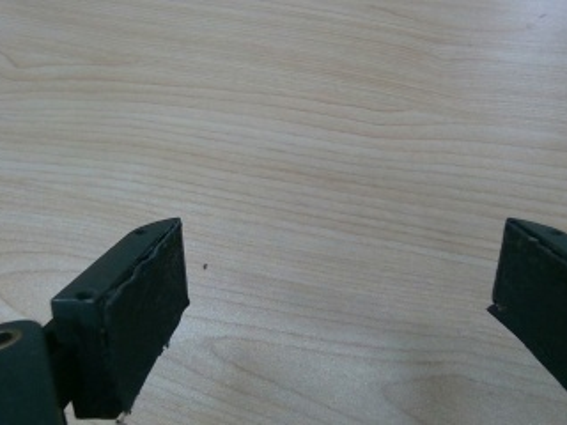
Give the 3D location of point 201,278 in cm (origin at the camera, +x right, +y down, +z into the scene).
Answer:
(-3.0, 2.4, 14.2)

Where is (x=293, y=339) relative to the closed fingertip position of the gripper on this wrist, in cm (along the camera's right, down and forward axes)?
(-1.2, 3.5, 1.5)

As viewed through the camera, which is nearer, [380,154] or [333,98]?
[380,154]

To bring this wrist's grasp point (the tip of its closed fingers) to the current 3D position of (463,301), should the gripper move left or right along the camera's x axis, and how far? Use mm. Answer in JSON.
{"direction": "right", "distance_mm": 46}

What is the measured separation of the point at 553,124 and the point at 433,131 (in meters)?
0.057

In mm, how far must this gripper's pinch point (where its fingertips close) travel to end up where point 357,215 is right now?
43

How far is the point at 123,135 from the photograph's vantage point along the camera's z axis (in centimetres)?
18.9

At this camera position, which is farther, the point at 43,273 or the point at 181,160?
the point at 181,160

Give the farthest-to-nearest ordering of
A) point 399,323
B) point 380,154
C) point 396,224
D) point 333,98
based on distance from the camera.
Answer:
1. point 333,98
2. point 380,154
3. point 396,224
4. point 399,323

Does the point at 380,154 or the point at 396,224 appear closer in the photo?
the point at 396,224

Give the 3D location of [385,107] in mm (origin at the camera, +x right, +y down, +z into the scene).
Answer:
(50, -52, 186)

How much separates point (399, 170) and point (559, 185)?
66 millimetres

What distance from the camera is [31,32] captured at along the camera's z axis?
248mm

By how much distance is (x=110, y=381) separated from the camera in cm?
6.8

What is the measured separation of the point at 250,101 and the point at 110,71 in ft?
0.280

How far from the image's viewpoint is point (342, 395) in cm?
11.6

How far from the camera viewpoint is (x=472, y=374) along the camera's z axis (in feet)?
0.379

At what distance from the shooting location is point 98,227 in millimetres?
159

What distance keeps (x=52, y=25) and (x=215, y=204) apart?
0.188 m

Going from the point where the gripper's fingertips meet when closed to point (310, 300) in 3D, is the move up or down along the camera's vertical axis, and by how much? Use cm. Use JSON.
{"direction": "down", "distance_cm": 2.4}

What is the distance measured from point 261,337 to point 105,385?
0.216ft

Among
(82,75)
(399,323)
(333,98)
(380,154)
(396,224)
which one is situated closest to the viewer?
(399,323)

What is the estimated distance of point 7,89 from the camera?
8.48 inches

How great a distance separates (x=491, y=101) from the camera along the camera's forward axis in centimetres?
18.4

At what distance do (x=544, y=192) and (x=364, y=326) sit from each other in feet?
0.315

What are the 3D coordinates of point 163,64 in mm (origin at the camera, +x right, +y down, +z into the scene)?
(-66, -83, 219)

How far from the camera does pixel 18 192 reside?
0.173 meters
